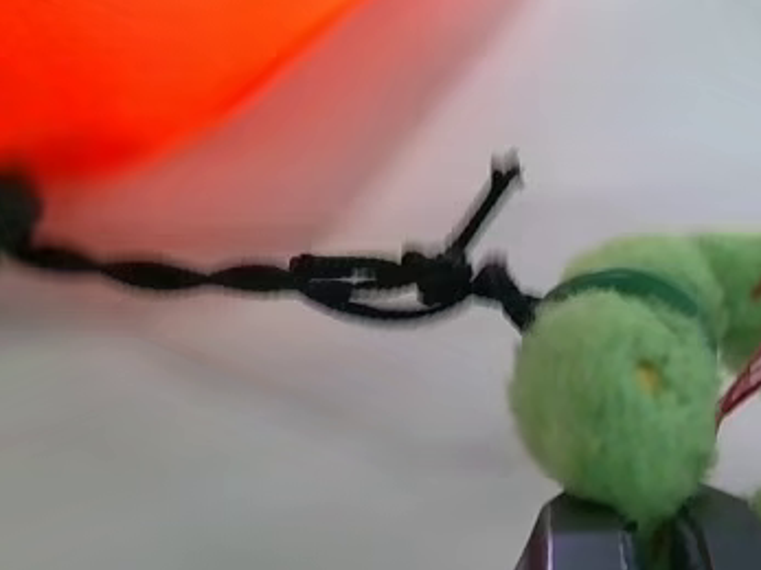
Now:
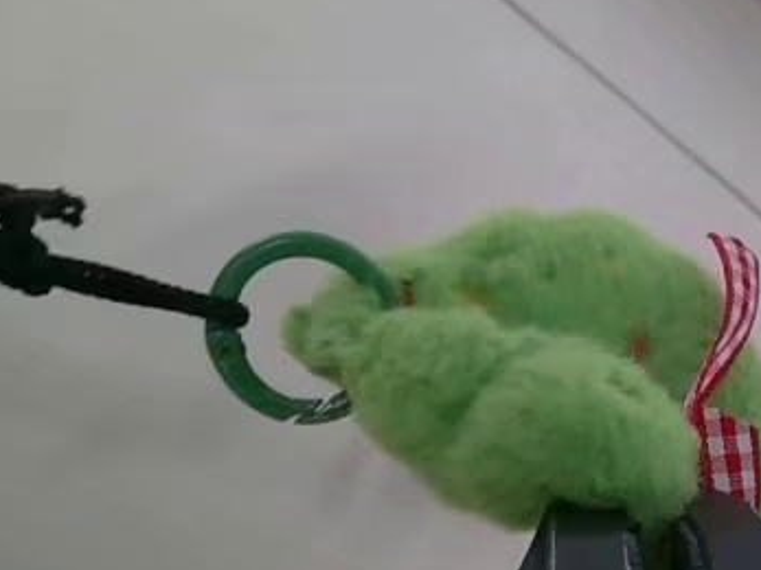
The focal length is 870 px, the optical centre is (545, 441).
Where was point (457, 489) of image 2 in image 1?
moved
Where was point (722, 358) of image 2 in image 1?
moved
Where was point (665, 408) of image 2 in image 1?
moved
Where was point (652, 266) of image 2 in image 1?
moved
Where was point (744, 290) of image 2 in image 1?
moved
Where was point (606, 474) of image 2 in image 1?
moved
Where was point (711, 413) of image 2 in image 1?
moved
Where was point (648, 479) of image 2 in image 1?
moved
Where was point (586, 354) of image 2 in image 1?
moved
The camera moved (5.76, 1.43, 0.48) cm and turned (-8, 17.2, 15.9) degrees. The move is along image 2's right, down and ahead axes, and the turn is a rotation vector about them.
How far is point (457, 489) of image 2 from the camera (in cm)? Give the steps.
Match in image 1: it moved, so can't triangulate
Estimated depth ~ 9.1 cm
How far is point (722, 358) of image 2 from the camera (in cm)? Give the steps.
Match in image 1: it moved, so can't triangulate
Estimated depth ~ 10.8 cm
